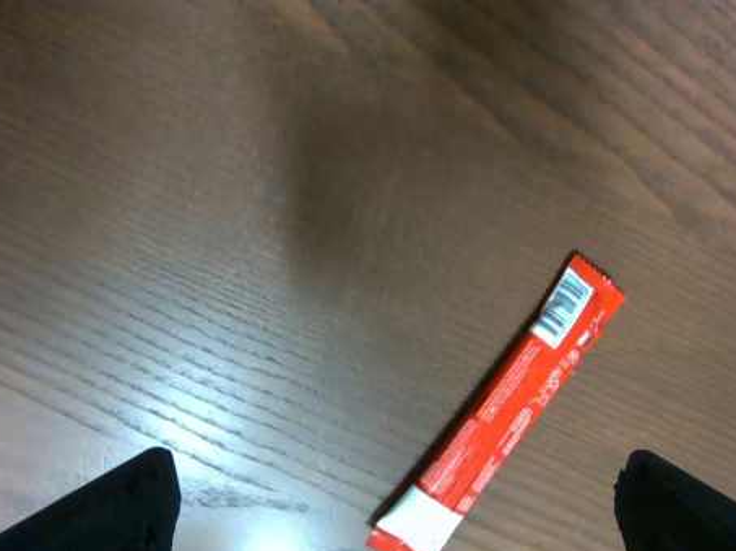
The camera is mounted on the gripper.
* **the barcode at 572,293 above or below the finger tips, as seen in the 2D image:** above
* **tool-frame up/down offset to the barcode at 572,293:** down by 29mm
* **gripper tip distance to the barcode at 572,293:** 161mm
